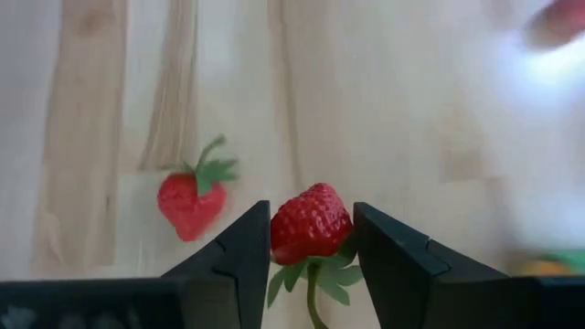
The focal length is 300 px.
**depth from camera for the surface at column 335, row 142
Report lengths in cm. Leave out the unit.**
18

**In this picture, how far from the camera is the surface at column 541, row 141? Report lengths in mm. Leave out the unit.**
182

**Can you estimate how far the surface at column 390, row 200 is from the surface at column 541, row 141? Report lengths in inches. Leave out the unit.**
4

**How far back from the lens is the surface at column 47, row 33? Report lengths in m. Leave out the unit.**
0.19

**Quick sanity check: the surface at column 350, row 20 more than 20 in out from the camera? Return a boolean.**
False

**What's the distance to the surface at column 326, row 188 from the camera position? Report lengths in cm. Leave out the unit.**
11

